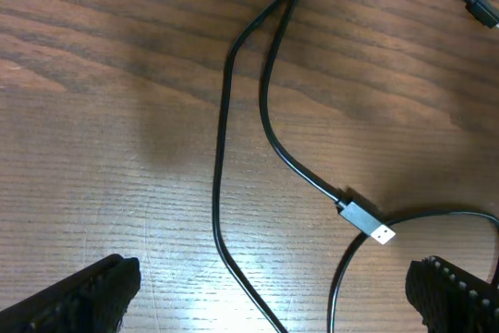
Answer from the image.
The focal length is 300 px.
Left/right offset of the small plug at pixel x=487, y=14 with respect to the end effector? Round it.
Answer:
14 centimetres right
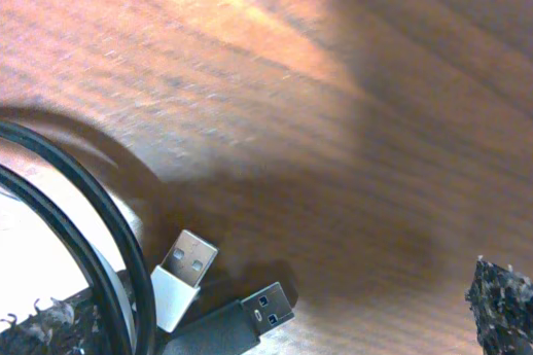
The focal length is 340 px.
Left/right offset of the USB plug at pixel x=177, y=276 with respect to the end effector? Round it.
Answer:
3 centimetres left
